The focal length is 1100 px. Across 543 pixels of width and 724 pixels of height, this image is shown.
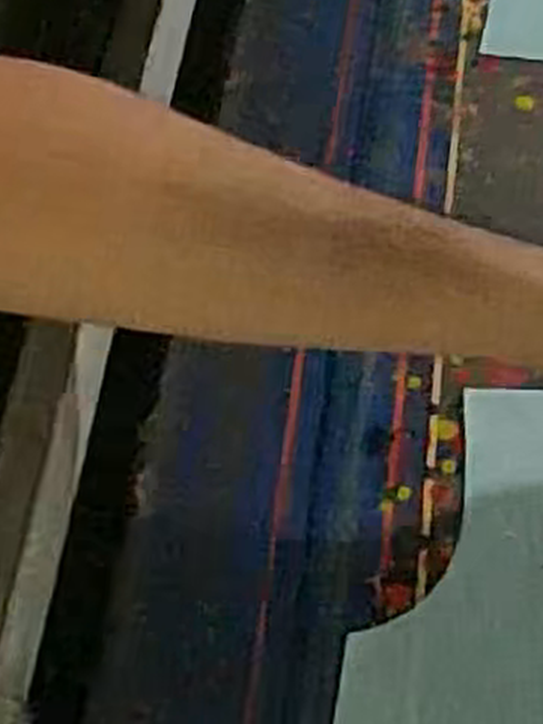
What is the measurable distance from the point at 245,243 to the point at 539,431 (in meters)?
0.171

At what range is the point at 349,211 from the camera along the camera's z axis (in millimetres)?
389

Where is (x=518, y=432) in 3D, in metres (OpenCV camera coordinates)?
(0.107, 0.030, 0.475)

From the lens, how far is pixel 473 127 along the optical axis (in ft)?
1.806

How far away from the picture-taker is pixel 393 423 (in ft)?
1.608

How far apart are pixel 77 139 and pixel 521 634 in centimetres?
25.2

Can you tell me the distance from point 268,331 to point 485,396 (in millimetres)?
119

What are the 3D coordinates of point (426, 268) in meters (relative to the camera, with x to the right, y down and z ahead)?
(0.055, -0.033, 0.384)

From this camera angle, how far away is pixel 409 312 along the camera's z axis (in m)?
0.390

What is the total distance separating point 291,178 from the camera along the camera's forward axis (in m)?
0.394

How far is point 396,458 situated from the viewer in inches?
18.83

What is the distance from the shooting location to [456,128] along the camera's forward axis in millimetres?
553

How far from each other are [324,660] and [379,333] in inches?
5.32

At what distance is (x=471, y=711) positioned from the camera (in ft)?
1.418

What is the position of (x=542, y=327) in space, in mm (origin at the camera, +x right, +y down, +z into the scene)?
(95, -12, 381)

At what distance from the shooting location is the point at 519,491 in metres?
0.466

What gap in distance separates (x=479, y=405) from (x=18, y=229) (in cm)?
21.8

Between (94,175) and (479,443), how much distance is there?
8.12 inches
